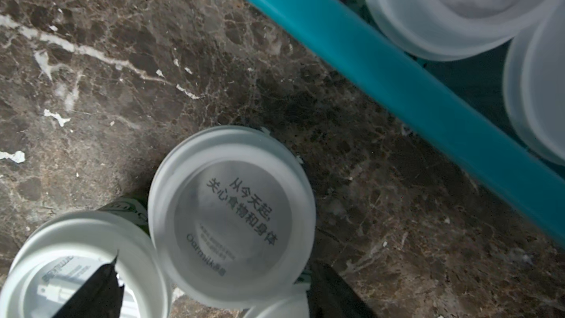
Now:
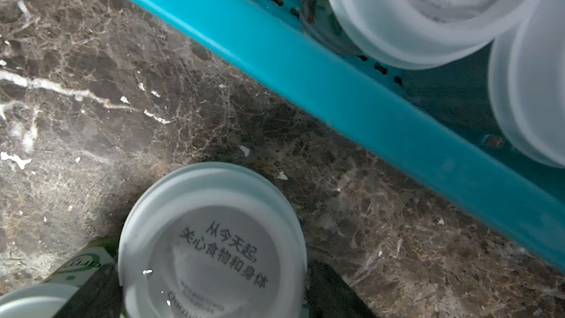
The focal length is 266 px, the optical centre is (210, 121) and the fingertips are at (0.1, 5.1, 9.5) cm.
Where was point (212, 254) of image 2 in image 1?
[232, 206]
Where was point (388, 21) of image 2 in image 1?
[416, 12]
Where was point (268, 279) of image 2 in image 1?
[277, 238]
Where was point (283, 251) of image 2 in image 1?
[295, 213]
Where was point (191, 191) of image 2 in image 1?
[221, 145]
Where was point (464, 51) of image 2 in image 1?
[484, 46]
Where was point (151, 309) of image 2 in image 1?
[174, 244]
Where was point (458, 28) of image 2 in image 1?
[480, 22]
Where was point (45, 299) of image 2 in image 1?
[90, 221]
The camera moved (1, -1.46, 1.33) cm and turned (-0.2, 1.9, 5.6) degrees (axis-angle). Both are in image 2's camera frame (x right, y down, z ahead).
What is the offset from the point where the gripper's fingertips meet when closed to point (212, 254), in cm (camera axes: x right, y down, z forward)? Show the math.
Match in image 1: (232, 206)
Lens distortion: small
With the camera's turn undone = (232, 206) rotated by (0.2, -1.9, -5.6) degrees = (231, 203)
Parallax in y = 203 - 254 = -51 px
Pixels from centre = 203 - 121 = 82 px
Depth = (focal length * move down - pixels from centre * move ahead) / parallax = (266 * (-1.46) - 82 * 1.33) / (-51) = (-388.36 - 109.06) / (-51) = -497.42 / (-51) = 9.8 cm
Right of the camera: about 0.1 cm
Down from the camera: about 4.5 cm
From the fingertips = (right, down, depth) - fingertips = (0.1, 4.5, 9.8) - (0.1, 5.1, 9.5) = (0.0, -0.6, 0.3) cm
Is that point where the fingertips would close? yes
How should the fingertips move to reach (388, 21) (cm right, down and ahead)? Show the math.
Match in image 1: (416, 12)
Lens distortion: small
With the camera's turn undone = (416, 12) rotated by (0.2, -1.9, -5.6) degrees = (391, -5)
Parallax in y = -5 - 21 = -26 px
Pixels from centre = -5 - 121 = -126 px
Depth = (focal length * move down - pixels from centre * move ahead) / parallax = (266 * (-1.46) - (-126) * 1.33) / (-26) = (-388.36 - (-167.58)) / (-26) = -220.78 / (-26) = 8.5 cm
Right of the camera: about 5.7 cm
Down from the camera: about -3.0 cm
From the fingertips = (right, down, depth) - fingertips = (5.7, -3.0, 8.5) - (0.1, 5.1, 9.5) = (5.6, -8.1, -1.0) cm
Is that point where the fingertips would close? no
